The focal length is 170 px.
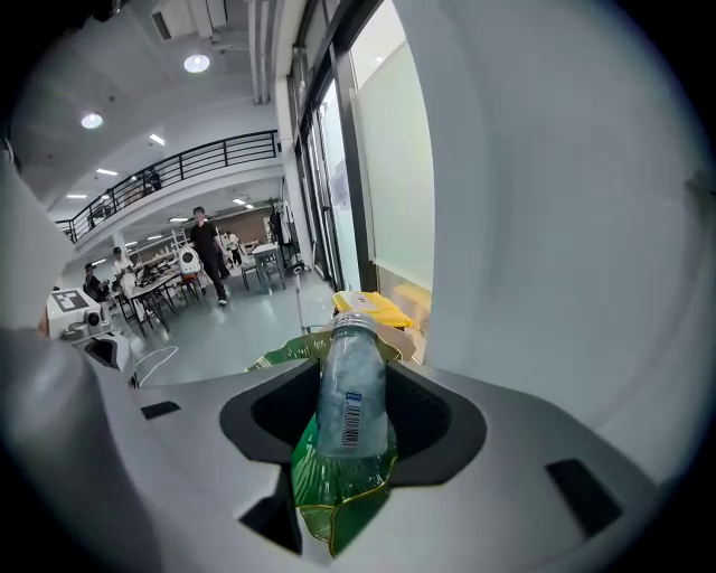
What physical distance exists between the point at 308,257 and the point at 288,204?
1271 millimetres

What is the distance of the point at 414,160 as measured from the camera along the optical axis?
0.653 metres

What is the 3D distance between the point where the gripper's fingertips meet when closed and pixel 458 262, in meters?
0.245

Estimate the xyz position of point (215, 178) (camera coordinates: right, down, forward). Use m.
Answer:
(-3.579, -2.694, 3.217)

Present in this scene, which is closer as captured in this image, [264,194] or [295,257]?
[295,257]

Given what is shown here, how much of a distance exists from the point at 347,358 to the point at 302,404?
35 millimetres

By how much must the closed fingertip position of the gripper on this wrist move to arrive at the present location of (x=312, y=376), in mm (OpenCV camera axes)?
(-16, 0, -21)

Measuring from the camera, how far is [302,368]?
80mm

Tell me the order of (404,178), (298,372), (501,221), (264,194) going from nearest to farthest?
(298,372) < (501,221) < (404,178) < (264,194)

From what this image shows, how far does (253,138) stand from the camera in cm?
322.8

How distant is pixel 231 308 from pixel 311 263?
1.946 meters

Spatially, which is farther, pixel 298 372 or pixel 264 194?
pixel 264 194

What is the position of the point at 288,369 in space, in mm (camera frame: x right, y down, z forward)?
(-33, 44, 76)

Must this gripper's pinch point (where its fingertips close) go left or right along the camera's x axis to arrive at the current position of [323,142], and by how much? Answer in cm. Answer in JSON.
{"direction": "left", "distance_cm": 31.7}

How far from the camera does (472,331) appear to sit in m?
0.255

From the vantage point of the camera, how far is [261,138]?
3.302 m

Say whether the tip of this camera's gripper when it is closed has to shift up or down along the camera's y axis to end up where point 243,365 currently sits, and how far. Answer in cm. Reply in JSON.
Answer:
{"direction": "down", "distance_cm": 81.3}

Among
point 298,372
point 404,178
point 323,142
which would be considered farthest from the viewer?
point 323,142

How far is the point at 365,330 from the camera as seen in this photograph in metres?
0.101

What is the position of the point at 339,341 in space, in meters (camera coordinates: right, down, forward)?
(-0.008, 0.036, 0.098)

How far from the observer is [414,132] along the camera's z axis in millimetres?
582

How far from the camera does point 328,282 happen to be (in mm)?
2969

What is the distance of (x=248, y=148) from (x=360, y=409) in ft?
18.249

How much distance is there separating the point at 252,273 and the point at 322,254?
232.1cm

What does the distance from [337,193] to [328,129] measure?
0.686 m

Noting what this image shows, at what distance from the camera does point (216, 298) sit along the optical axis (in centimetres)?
310.9
